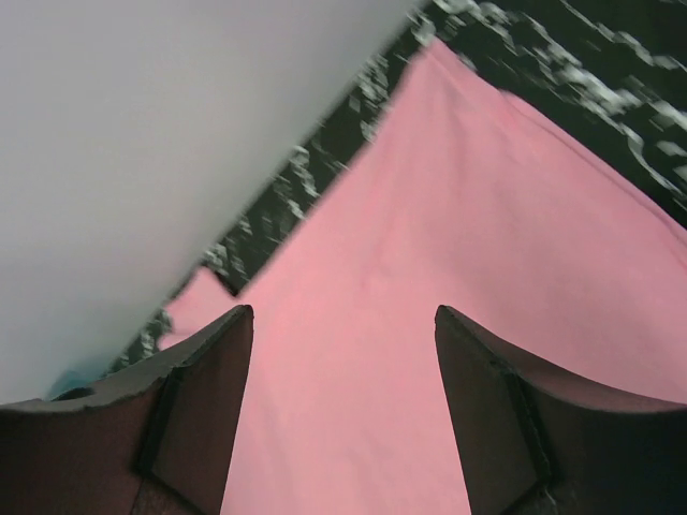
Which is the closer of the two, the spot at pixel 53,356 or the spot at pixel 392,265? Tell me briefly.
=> Pretty sure it's the spot at pixel 392,265.
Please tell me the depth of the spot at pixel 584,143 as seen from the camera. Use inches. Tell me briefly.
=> The spot at pixel 584,143 sits about 13.0 in away.
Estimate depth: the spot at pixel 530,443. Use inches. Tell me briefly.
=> It's roughly 2.9 in from the lens.
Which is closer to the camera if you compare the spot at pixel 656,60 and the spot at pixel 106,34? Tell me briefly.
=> I'd say the spot at pixel 656,60.
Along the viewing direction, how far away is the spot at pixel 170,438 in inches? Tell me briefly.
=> It's about 3.2 in away.
